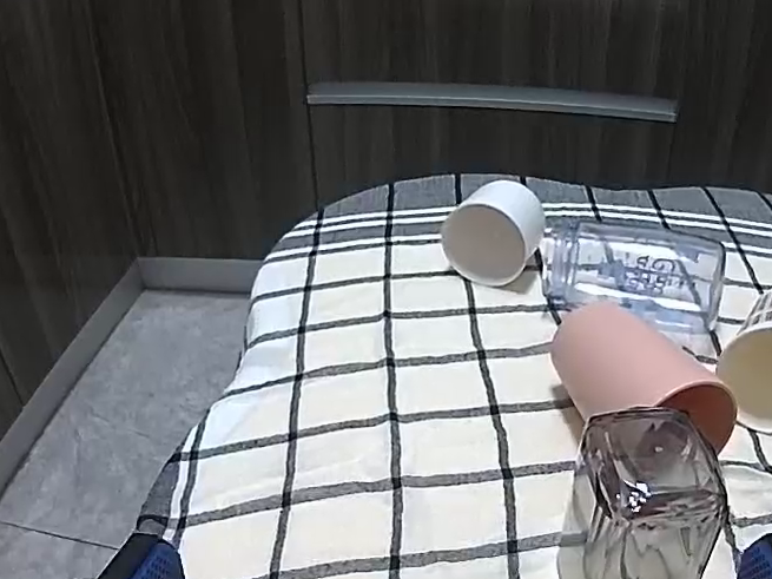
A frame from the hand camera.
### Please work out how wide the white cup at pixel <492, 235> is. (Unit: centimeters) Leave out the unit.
8.4

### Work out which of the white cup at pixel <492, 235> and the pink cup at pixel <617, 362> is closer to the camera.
pink cup

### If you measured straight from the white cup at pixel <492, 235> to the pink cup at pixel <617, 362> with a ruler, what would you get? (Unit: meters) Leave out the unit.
0.183

